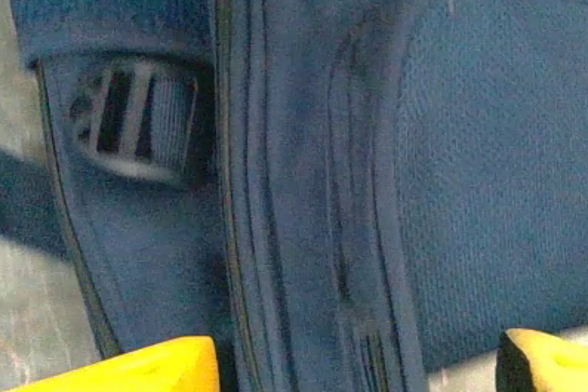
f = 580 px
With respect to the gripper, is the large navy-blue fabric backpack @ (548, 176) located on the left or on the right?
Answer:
right
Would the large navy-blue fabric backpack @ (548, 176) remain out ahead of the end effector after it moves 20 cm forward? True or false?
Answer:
False
